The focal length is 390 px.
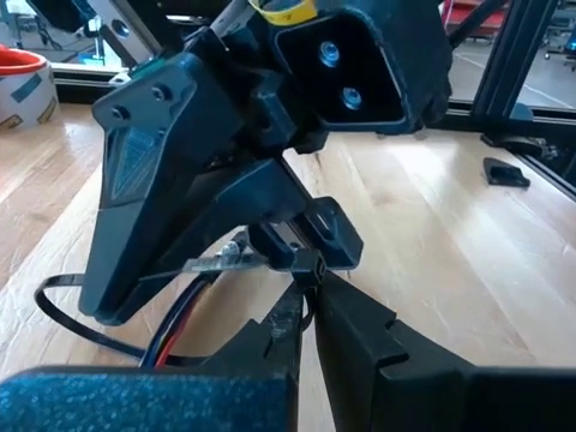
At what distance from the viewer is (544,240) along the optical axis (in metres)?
0.29

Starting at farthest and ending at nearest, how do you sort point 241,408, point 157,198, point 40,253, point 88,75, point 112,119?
1. point 88,75
2. point 40,253
3. point 112,119
4. point 157,198
5. point 241,408

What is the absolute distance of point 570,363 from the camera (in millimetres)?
192

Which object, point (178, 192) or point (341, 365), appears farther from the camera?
point (178, 192)

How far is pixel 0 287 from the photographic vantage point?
0.19m

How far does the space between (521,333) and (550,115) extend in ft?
1.29

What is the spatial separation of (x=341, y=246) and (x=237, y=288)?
2.57 inches

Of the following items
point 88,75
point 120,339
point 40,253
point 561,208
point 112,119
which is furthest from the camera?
point 88,75

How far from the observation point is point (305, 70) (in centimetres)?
14.0

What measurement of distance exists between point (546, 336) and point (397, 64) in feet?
0.56

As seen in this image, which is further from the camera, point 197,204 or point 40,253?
point 40,253

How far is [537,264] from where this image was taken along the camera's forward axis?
0.850 ft

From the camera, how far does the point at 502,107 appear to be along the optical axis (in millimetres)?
459

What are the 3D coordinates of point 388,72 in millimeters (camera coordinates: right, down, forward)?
(31, -45, 123)

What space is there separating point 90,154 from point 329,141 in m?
0.23

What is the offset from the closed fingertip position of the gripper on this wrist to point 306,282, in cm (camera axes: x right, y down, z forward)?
(-0.1, -0.3, -1.4)

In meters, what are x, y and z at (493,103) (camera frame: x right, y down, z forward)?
(0.238, -0.130, 0.459)

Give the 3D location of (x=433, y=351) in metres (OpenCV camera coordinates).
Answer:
(0.023, 0.022, 0.063)

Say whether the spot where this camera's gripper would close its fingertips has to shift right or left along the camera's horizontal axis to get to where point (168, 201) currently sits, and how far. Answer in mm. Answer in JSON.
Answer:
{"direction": "left", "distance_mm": 44}

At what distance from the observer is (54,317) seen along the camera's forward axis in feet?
0.58

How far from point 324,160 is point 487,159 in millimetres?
171

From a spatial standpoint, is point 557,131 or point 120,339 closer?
point 120,339

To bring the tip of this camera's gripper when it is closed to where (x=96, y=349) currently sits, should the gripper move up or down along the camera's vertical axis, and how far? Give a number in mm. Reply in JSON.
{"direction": "down", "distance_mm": 39}

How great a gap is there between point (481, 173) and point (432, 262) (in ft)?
0.57

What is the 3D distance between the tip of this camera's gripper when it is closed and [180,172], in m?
0.06

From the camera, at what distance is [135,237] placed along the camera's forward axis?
4.54 inches

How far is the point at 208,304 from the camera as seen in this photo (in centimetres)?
19.7
